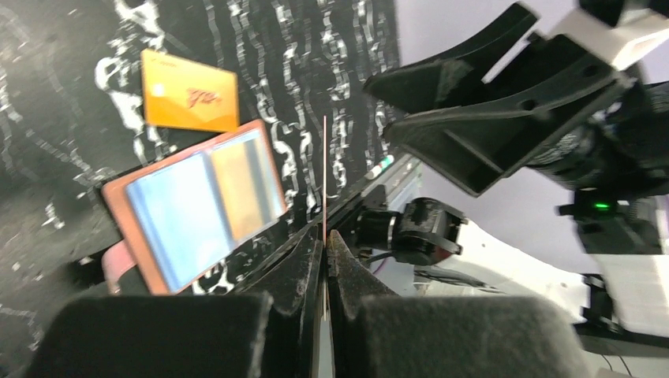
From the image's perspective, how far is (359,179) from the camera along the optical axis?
540 millimetres

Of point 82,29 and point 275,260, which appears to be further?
point 275,260

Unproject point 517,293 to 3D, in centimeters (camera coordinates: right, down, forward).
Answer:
(25.5, 13.7, 45.8)

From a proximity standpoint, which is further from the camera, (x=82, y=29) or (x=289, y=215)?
(x=289, y=215)

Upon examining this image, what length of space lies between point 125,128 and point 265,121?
0.465 ft

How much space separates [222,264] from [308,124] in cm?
19.4

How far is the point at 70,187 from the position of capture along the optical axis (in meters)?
0.21

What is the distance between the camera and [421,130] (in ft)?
0.67

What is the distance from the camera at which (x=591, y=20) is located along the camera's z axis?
0.21m

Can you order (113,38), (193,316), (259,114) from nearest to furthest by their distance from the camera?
(193,316), (113,38), (259,114)

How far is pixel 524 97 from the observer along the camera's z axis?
0.617 feet

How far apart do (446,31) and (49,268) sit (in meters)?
0.66

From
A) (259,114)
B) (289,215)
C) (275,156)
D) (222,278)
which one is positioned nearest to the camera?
(222,278)

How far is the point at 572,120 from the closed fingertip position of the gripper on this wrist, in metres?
0.16

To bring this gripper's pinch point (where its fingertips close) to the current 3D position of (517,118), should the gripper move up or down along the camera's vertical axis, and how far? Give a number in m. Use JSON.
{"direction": "up", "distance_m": 0.061}

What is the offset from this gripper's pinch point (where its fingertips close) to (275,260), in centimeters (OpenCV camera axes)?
(-5.7, 5.9, 23.4)

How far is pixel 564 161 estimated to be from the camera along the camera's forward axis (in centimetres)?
24.4

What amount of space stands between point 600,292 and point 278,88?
0.49 metres

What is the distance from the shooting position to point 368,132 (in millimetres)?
553

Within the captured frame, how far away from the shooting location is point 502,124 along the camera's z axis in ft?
0.66

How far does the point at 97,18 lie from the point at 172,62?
0.05m

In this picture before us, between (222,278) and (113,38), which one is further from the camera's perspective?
(222,278)

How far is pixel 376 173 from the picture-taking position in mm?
593

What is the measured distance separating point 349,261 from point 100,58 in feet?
0.72

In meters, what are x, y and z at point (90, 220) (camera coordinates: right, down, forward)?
(-0.156, 0.018, 0.220)

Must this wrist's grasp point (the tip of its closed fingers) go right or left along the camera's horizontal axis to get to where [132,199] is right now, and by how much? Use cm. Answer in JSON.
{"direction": "left", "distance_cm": 13.4}

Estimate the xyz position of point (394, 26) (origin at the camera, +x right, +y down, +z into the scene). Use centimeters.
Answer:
(11.8, -29.8, 60.7)
